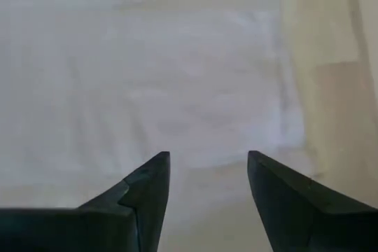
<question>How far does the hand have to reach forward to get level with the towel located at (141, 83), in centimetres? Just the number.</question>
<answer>6.9</answer>
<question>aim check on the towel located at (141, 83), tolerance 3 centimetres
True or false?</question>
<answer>false</answer>
